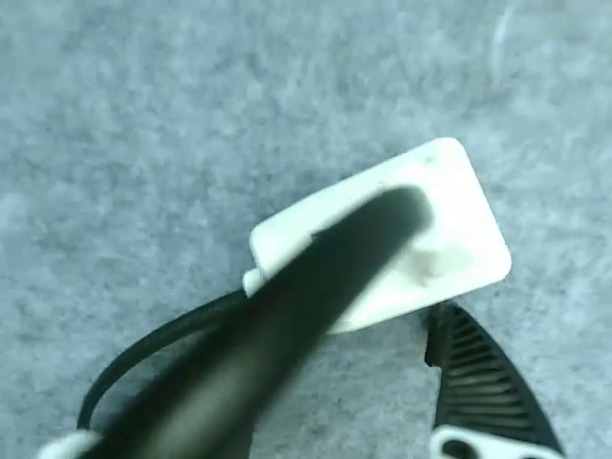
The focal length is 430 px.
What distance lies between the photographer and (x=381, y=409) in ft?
0.45

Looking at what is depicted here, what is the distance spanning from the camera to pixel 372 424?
141 mm

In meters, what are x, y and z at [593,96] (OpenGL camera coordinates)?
(0.063, 0.031, -0.100)

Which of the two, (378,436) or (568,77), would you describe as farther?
(378,436)

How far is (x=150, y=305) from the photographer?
127 mm

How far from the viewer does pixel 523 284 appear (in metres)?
0.12

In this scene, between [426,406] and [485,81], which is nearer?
[485,81]

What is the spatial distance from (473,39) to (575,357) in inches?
3.73

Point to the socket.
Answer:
[464, 230]

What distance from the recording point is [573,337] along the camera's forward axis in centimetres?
12.5

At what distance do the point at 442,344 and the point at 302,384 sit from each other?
2.04 inches

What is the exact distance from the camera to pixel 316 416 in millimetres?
140

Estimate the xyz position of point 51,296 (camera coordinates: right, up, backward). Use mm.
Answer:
(-79, -20, -127)

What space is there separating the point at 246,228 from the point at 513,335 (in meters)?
0.08

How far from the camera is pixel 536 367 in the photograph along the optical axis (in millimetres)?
129

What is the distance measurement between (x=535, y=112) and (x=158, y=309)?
11.4 centimetres

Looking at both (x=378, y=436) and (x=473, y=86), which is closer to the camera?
(x=473, y=86)

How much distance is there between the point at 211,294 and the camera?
125 mm
